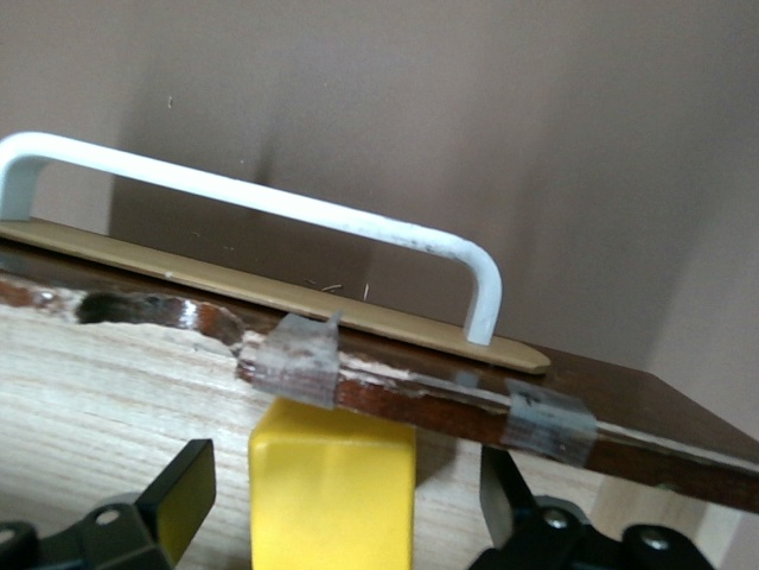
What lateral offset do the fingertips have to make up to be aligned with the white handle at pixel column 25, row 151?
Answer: 10.0cm left.
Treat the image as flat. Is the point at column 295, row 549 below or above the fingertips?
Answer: Below.
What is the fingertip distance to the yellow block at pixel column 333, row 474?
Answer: Roughly 2.9cm.
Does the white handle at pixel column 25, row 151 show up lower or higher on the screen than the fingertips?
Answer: Higher.
